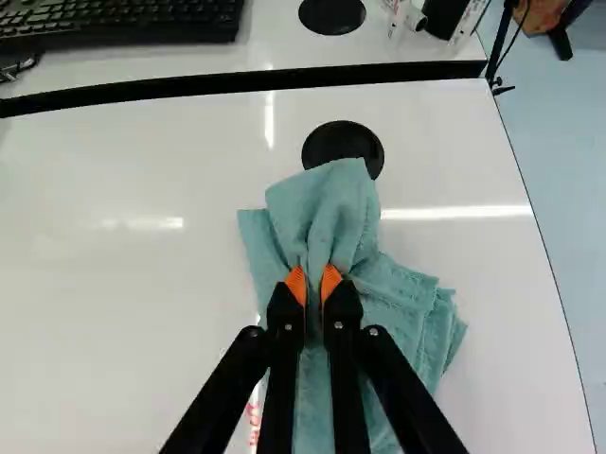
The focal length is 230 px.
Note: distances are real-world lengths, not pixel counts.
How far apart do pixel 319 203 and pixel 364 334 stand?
0.293ft

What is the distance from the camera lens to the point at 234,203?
23.7 cm

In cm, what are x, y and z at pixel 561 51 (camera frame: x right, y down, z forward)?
(148.9, -109.8, 125.5)

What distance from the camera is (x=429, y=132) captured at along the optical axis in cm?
25.5

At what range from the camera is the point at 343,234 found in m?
0.16

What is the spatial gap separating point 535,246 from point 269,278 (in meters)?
0.26

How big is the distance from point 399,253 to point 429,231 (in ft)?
0.13

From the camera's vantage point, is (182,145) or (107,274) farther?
(182,145)

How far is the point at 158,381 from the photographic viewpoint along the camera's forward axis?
7.60 inches

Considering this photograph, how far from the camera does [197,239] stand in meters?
0.23

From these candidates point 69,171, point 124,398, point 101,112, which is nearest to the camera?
point 124,398

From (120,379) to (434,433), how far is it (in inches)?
9.70

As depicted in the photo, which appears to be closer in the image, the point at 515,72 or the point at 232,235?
the point at 232,235

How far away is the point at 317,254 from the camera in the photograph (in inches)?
5.91

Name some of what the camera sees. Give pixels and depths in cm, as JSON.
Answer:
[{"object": "towel", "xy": [335, 213], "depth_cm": 15.6}, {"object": "black round cover", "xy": [343, 148], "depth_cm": 25.0}]

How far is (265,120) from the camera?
10.38 inches

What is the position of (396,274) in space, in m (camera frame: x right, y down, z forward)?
(0.073, 0.034, 0.195)

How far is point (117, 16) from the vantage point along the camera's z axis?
269mm
